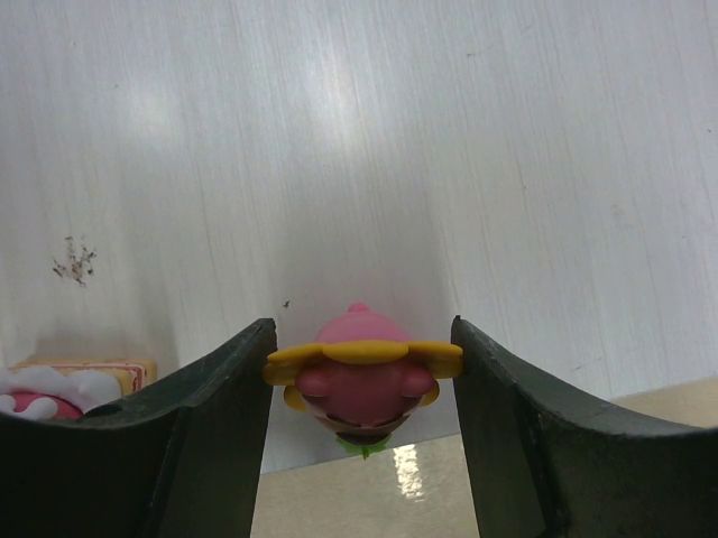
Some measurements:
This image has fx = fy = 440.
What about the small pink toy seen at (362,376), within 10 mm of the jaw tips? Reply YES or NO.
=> NO
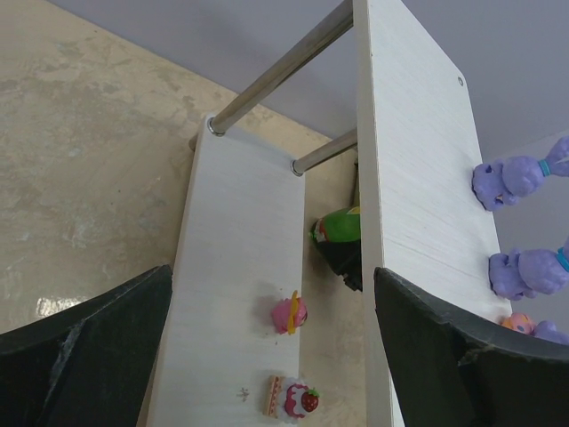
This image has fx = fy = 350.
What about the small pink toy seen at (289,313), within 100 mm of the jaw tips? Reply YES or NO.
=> NO
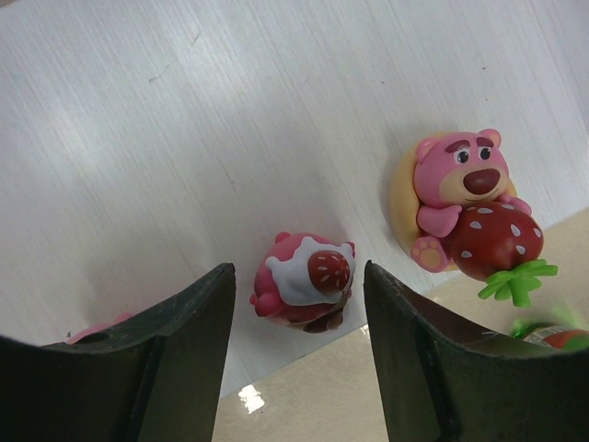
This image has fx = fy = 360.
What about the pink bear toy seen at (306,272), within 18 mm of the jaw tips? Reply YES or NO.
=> NO
